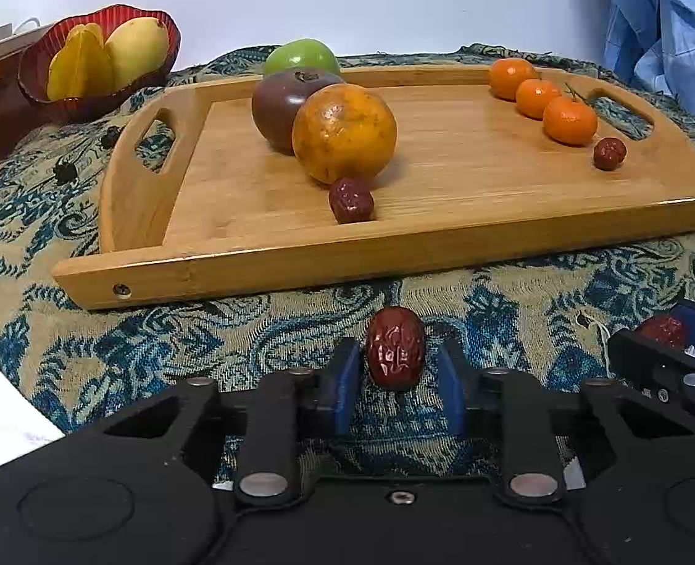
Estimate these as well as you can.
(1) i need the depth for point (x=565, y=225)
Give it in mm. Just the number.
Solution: 193
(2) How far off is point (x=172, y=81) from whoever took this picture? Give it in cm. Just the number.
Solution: 46.8
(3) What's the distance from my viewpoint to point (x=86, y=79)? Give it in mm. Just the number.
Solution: 407
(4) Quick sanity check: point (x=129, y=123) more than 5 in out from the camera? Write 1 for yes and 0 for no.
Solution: 1
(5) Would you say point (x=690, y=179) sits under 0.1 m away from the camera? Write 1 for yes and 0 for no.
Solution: 0
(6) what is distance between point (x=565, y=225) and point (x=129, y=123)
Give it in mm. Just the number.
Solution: 252
